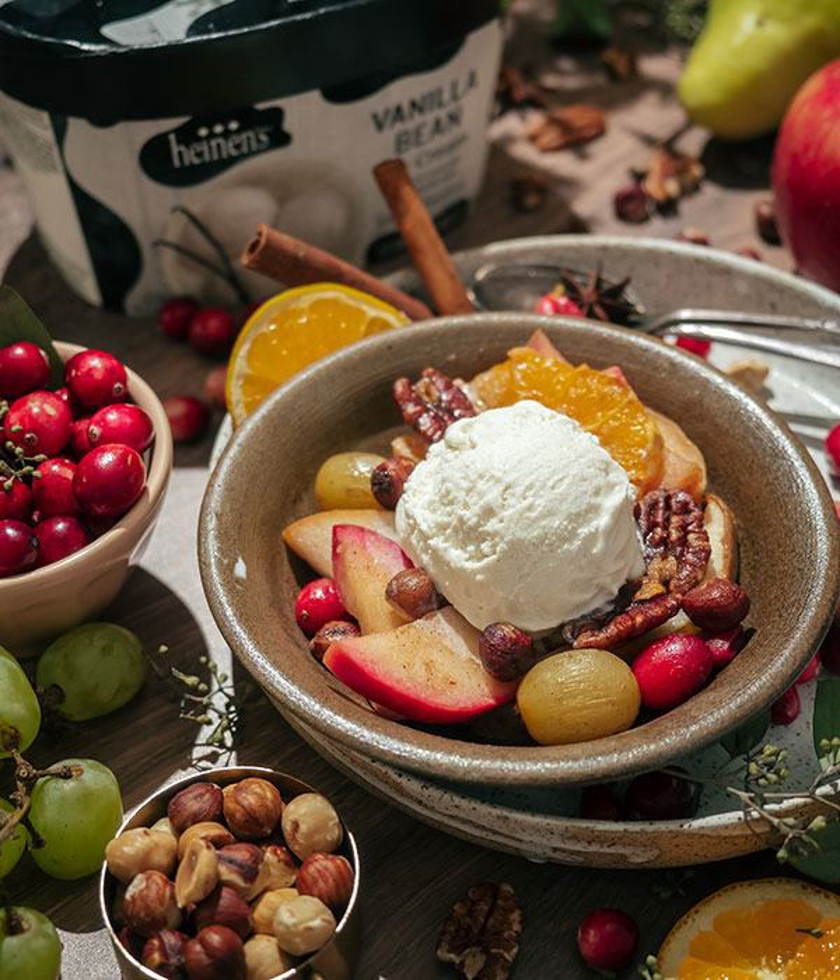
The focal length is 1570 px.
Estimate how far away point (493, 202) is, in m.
0.566
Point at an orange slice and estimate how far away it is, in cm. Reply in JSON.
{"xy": [581, 405], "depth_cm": 38.9}
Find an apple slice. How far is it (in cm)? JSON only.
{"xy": [422, 669], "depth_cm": 34.5}
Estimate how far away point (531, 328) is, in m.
0.418
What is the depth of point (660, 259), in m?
0.486
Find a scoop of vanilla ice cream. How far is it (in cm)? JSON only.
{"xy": [520, 520], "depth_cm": 35.7}
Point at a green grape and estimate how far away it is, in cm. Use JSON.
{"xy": [74, 818], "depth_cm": 33.8}
